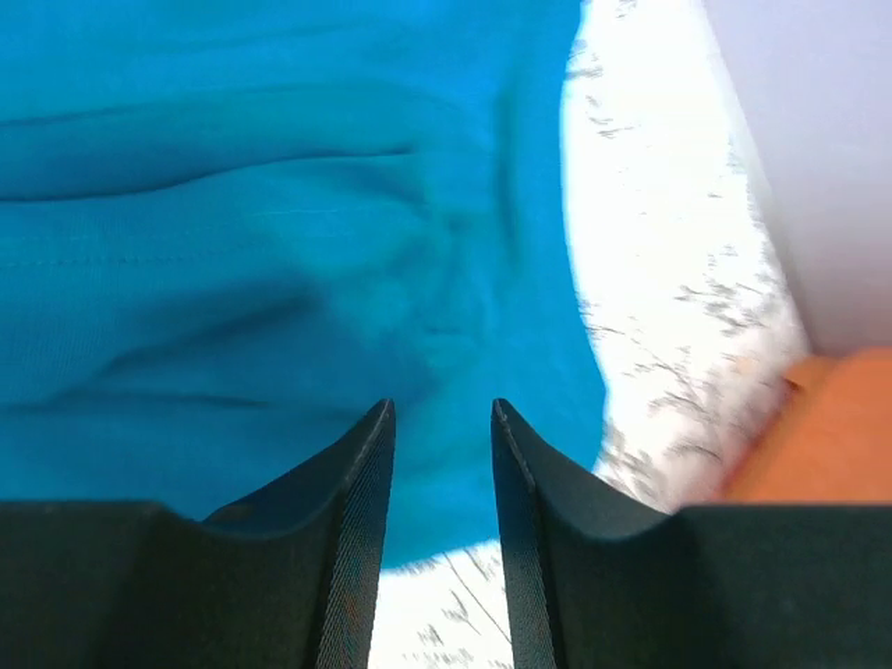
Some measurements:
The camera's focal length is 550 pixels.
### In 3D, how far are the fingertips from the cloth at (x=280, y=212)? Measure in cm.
6.8

